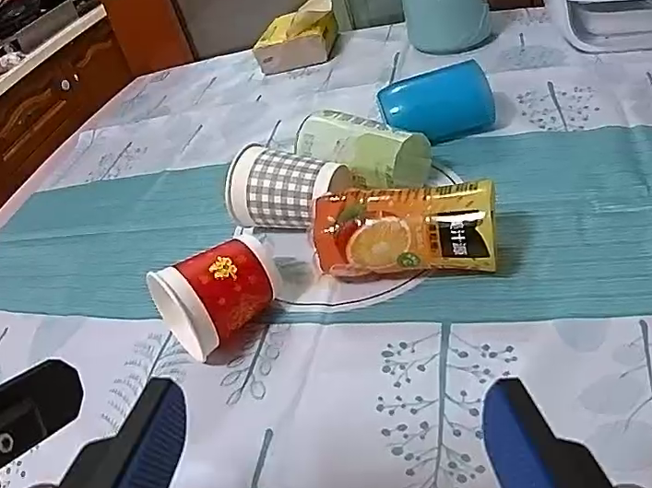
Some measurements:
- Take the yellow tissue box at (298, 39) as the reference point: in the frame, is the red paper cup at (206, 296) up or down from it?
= down
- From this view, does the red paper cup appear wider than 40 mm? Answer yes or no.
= Yes
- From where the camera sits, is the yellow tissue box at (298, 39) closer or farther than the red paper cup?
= farther
